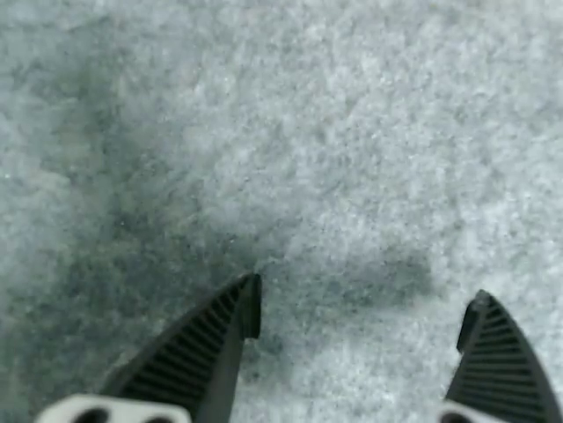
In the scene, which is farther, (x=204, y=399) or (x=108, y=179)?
(x=108, y=179)

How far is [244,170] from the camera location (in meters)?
0.141

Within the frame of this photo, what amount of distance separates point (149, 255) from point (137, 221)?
1.3 cm

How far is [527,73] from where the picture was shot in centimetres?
14.2

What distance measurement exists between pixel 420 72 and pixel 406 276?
2.87 inches

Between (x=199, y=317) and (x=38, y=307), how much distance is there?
7.2cm

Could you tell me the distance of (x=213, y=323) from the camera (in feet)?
0.341

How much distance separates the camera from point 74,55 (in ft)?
0.491

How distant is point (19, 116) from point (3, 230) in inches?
1.66

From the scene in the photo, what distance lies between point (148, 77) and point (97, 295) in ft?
0.263

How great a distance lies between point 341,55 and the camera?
0.146m

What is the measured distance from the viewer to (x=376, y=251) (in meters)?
0.136

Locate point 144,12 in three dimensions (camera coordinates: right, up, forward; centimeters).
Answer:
(-5.6, 7.6, 15.2)

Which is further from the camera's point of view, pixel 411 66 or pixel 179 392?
pixel 411 66

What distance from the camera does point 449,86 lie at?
14.3 cm

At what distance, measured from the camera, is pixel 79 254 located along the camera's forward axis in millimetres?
138

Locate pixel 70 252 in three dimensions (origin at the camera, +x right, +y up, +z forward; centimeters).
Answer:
(-7.7, -1.4, 13.8)

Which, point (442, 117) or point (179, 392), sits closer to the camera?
point (179, 392)

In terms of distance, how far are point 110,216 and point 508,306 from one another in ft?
0.455

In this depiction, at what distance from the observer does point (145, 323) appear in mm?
134

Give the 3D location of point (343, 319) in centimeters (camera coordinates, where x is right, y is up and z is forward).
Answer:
(1.7, -3.6, 13.3)
